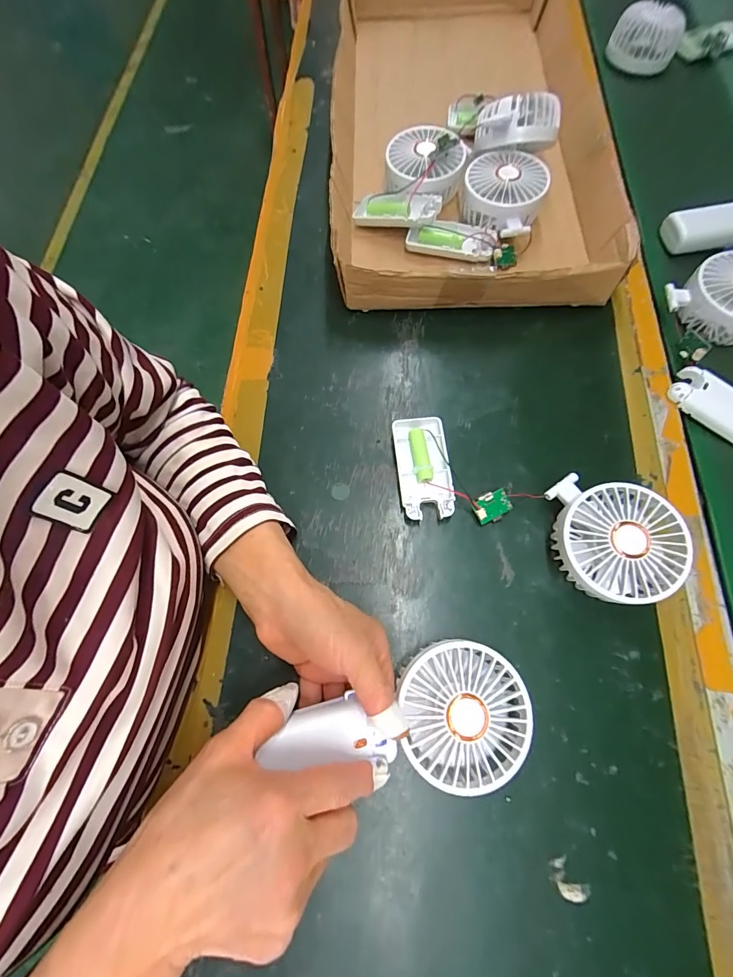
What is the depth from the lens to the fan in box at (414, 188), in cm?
42.9
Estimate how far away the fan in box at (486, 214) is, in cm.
41.8
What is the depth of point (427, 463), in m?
0.337
